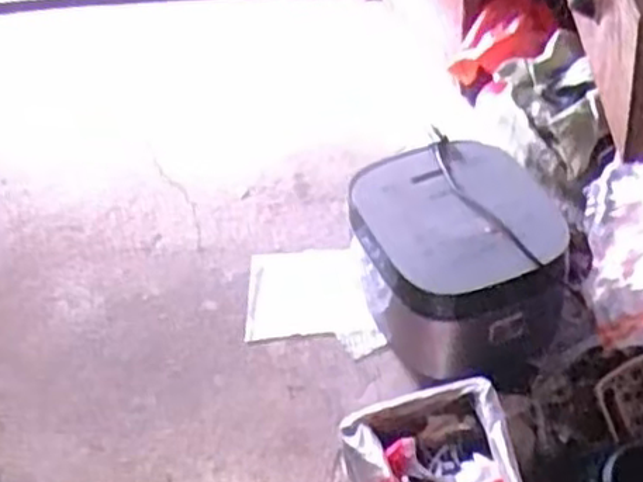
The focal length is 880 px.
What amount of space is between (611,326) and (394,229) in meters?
0.31

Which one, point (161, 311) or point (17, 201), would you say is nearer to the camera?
point (161, 311)

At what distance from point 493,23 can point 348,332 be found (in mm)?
701

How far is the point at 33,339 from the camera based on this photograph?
135.4 centimetres

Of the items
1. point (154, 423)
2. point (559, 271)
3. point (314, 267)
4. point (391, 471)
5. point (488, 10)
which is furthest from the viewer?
point (488, 10)

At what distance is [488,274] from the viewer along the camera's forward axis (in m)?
1.11

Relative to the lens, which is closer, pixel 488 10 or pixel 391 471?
pixel 391 471

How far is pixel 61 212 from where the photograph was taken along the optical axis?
1508 millimetres

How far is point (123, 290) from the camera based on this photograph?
1383 millimetres

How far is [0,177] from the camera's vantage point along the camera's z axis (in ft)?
5.07

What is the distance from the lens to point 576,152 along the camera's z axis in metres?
1.29

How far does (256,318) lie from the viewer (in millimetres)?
1376

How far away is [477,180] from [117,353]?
23.09 inches

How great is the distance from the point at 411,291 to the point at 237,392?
31.4 centimetres

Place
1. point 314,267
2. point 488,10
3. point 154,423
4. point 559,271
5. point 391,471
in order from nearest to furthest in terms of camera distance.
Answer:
point 391,471, point 559,271, point 154,423, point 314,267, point 488,10

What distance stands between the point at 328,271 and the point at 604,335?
0.44 meters

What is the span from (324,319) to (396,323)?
0.370ft

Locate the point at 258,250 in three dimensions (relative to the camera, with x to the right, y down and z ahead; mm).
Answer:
(-104, 16, 1459)

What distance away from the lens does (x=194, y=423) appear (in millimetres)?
1257

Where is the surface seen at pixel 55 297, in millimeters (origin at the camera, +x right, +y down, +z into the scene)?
(-410, 86, 1389)

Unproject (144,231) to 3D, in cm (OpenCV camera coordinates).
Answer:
(-29.2, -1.7, 147.4)

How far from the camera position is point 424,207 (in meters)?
1.19

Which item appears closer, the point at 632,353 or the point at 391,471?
the point at 391,471
